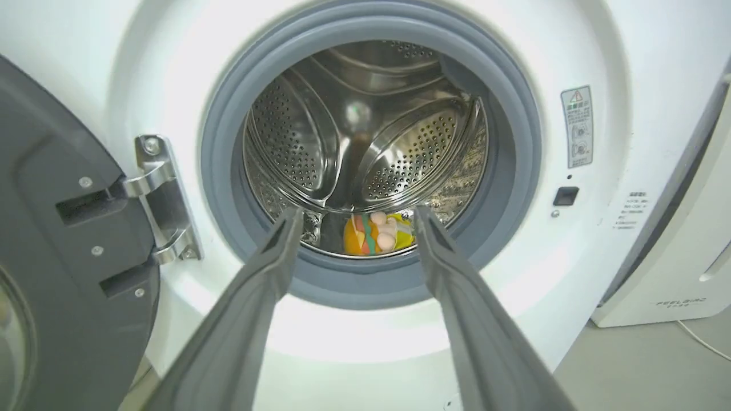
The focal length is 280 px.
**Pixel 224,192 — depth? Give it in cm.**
27.8cm

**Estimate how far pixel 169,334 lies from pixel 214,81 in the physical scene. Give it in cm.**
31.9cm

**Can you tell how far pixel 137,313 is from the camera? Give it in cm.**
25.5cm

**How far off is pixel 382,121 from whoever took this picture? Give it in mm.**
642mm

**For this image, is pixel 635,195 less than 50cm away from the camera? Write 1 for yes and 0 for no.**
1

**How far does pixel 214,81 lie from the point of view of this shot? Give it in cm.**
23.2cm

